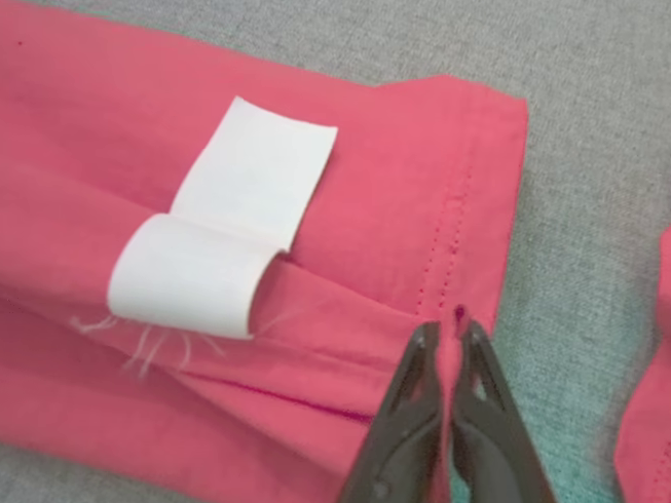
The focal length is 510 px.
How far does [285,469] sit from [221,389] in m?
0.022

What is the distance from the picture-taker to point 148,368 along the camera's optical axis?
11.9 cm

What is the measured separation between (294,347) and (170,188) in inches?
2.06

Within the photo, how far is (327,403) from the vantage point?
0.101m

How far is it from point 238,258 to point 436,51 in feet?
0.363

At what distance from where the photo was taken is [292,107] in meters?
0.143

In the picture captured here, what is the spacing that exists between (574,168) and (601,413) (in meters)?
0.074

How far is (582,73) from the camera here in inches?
6.54

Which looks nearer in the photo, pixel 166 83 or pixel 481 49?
pixel 166 83

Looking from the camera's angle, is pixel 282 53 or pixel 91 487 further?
pixel 282 53

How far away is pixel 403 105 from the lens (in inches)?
5.56

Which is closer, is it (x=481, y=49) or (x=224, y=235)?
(x=224, y=235)

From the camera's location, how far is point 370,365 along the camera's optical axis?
10.1cm

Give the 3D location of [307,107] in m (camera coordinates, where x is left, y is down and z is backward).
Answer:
(0.007, -0.038, -0.143)

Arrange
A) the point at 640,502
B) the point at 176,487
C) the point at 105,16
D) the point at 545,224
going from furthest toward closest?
the point at 105,16 → the point at 545,224 → the point at 176,487 → the point at 640,502

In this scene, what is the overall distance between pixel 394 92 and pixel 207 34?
0.073 m

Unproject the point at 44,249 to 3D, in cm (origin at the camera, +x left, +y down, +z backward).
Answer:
(5.6, 0.0, -11.3)

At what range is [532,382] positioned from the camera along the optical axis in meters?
0.117

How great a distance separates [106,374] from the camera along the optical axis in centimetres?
12.2

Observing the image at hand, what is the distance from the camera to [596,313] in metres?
0.123

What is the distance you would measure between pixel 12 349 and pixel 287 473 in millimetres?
69

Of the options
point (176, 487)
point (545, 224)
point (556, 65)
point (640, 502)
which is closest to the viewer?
point (640, 502)

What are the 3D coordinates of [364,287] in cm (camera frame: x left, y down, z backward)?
(-0.6, 0.8, -11.2)
